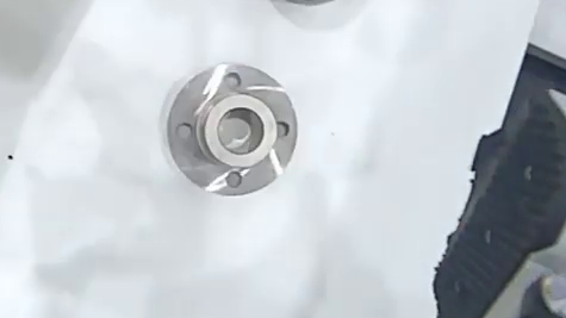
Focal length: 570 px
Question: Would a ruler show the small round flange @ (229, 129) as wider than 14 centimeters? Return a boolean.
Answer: False

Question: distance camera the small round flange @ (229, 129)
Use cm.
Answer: That's 24.6 centimeters.

